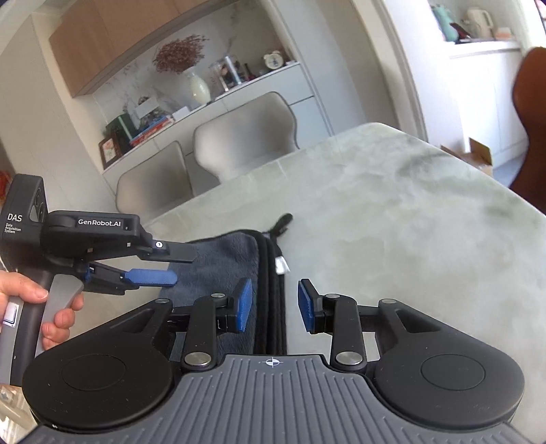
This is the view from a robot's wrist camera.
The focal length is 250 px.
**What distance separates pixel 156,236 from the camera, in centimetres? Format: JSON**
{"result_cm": 50.1}

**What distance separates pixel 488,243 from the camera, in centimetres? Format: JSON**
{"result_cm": 15.9}

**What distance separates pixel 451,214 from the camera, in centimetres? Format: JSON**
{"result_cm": 20.5}

